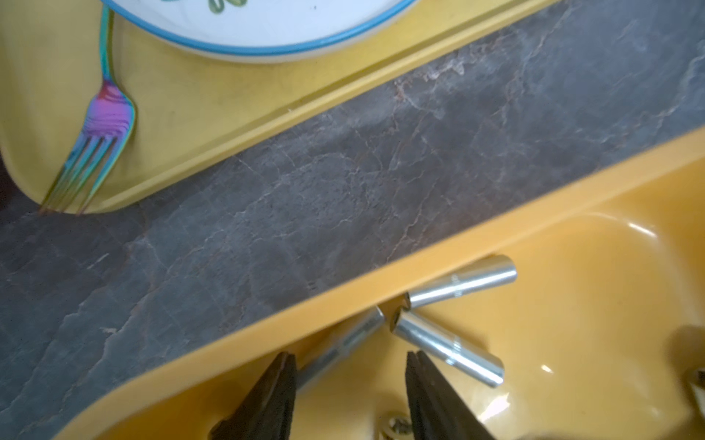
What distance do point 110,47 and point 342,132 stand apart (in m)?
0.12

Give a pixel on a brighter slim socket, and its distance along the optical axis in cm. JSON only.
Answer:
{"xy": [447, 352], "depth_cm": 10.0}

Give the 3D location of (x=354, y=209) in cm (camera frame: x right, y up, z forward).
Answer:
(0.2, 0.6, 11.9)

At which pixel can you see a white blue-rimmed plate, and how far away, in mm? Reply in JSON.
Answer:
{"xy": [267, 30], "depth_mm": 111}

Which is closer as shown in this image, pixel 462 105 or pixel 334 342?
pixel 334 342

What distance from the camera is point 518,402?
0.11 meters

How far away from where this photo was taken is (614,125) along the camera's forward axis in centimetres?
12.3

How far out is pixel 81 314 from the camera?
11.4 centimetres

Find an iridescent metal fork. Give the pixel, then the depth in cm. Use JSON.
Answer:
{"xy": [102, 125], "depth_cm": 11.4}

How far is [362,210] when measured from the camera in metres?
0.12

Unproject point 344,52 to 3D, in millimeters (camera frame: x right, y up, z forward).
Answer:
(-2, 79, 121)

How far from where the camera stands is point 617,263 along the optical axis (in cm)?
11.3

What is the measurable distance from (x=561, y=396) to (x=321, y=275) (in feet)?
0.38

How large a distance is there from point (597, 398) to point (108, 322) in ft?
0.73

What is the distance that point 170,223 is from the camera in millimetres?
118

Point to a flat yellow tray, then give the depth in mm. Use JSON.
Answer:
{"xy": [228, 95], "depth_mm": 119}

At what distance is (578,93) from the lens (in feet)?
0.41

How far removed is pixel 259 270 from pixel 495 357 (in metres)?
0.11

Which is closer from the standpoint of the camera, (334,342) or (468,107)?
(334,342)

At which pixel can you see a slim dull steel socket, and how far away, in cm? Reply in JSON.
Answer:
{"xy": [344, 343], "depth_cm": 10.3}

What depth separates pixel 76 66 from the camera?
0.12 meters
